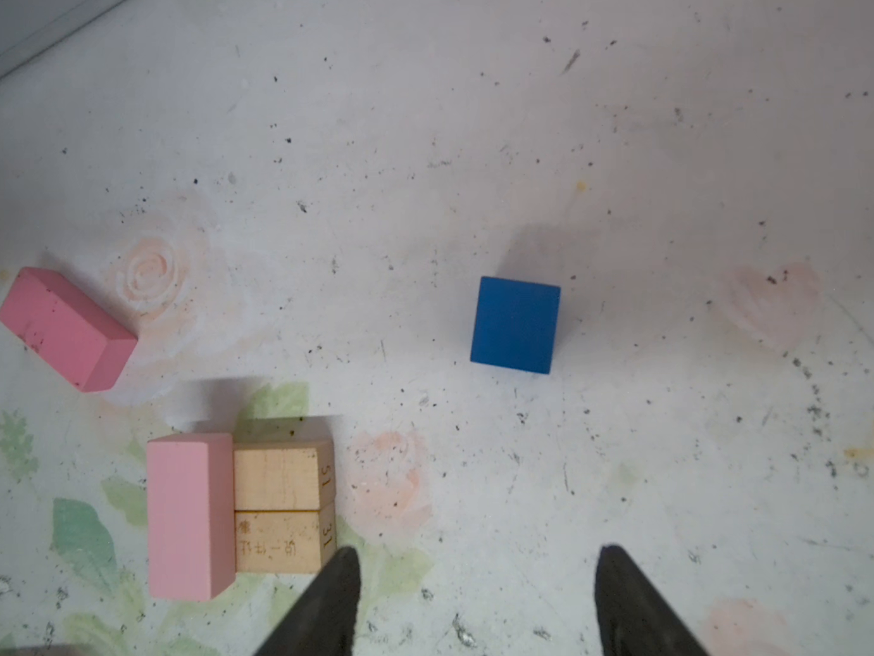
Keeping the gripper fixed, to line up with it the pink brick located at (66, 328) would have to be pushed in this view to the right.
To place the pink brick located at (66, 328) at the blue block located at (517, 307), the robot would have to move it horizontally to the right in the image.
